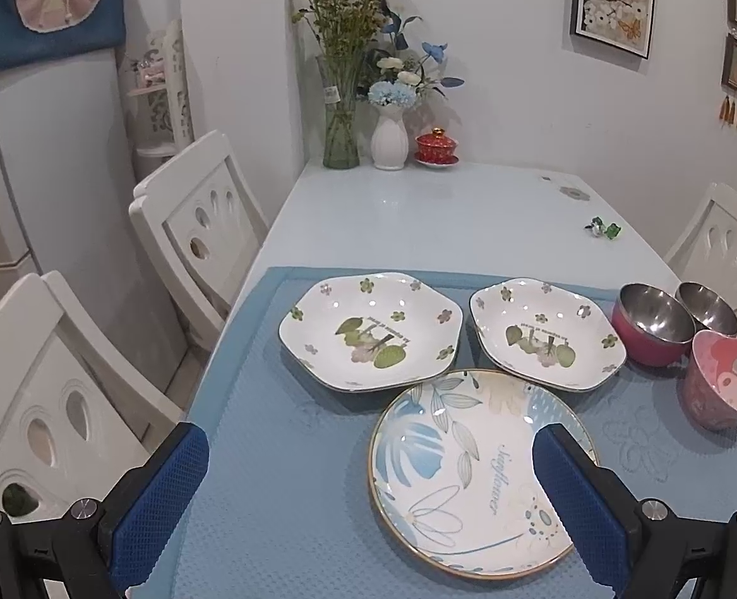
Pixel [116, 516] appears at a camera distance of 6.0 centimeters.
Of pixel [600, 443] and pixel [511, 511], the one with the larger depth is pixel [600, 443].
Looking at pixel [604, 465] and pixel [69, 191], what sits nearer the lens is pixel [604, 465].
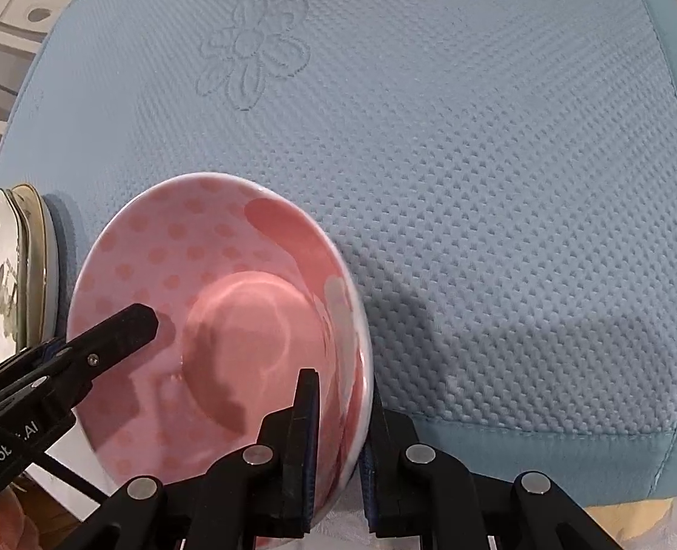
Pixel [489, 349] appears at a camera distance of 14.8 centimeters.
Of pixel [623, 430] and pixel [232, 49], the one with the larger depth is pixel [232, 49].
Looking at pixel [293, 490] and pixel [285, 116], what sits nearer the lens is pixel [293, 490].
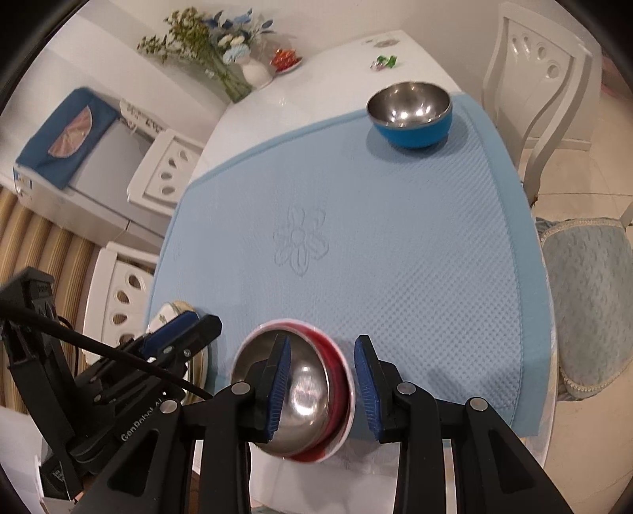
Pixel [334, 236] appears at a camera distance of 30.6 centimeters.
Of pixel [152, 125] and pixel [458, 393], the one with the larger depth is pixel [152, 125].
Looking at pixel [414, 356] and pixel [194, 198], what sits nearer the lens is pixel [414, 356].
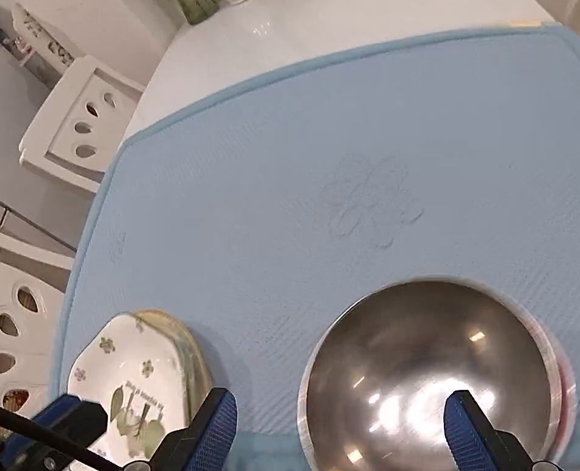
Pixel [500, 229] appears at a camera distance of 26.6 centimeters.
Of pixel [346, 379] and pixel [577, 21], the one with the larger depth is pixel [577, 21].
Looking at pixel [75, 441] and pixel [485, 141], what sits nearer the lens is pixel [75, 441].
